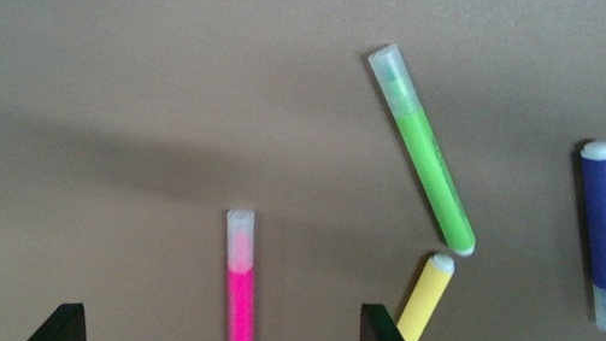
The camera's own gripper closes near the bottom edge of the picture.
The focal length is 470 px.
Lining up with the blue marker at column 599, row 157 — what's the left/right and up/down move for the gripper? Approximately 7.8 inches to the right and 2.1 inches up.
How far ahead along the tool axis is the blue marker at column 599, row 157 from the TCP? It's 3.7 inches.
How do I reposition the tool tip sideways and up or down so it's aimed at the pink marker at column 240, row 218? Jog 0.1 inches to the right and 0.6 inches up.
What is the forward (approach-axis) distance from the jaw tips to the pink marker at column 240, row 218? Roughly 4.4 inches.
